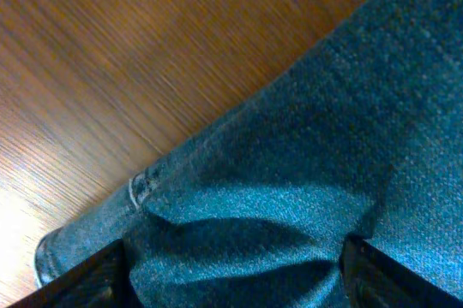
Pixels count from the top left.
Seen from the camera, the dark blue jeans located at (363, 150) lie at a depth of 100 millimetres.
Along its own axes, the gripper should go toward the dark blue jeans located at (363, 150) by 46 millimetres right and 30 millimetres up.
